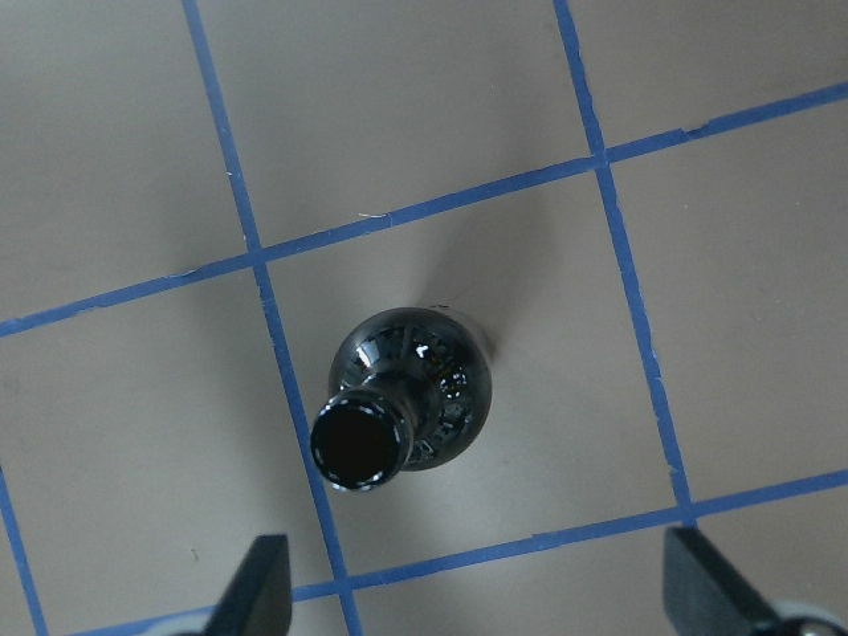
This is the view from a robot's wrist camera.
The bottle at pixel (395,358): still ahead of the fingertips after they advance 2 inches in the direction they face? Write 1 for yes and 0 for no. Answer: 1
How far left/right must the TCP travel to sit in line with the bottle at pixel (395,358)? Round it. Answer: That's 1 inch left.
